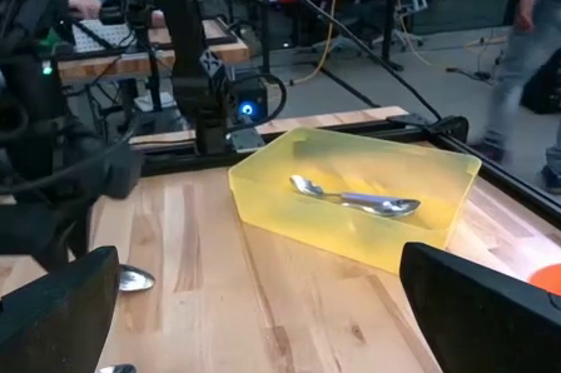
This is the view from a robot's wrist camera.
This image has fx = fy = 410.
**Question:** Before the grasp: does the yellow bin fit within a 5 inches grip aperture?
**Answer:** no

**Question:** depth from camera for the yellow bin
In inches, please.
**Answer:** around 23 inches

